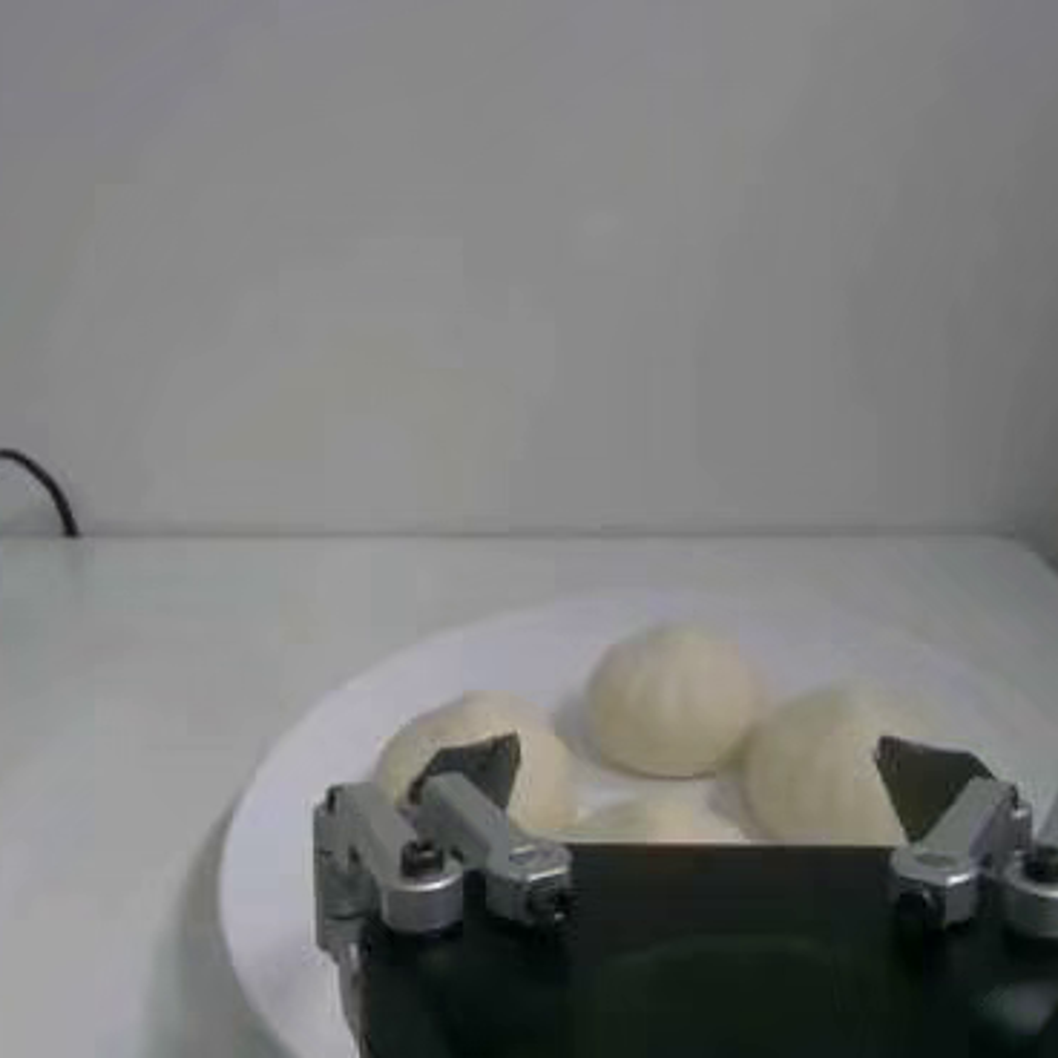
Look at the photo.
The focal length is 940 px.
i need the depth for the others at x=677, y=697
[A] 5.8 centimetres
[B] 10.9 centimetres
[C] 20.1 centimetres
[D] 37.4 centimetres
D
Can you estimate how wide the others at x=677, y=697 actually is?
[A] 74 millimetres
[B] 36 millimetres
A
